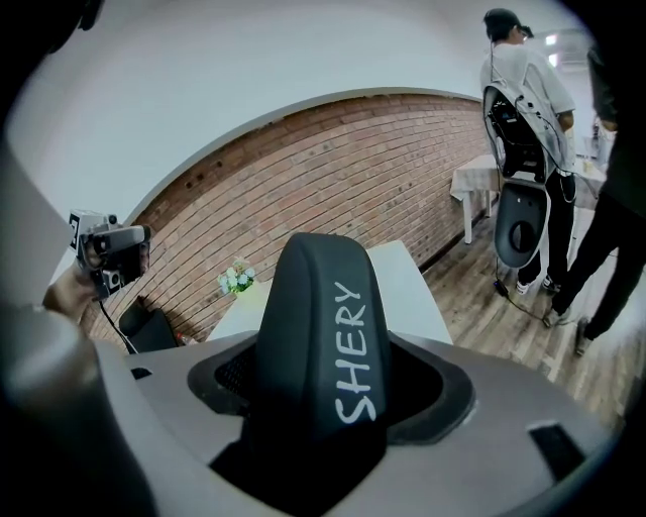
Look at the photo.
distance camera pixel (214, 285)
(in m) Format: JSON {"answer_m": 0.799}
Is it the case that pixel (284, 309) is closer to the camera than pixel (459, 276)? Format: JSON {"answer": true}
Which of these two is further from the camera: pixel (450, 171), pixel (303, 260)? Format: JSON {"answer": "pixel (450, 171)"}
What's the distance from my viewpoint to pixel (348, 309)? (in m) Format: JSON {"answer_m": 0.073}
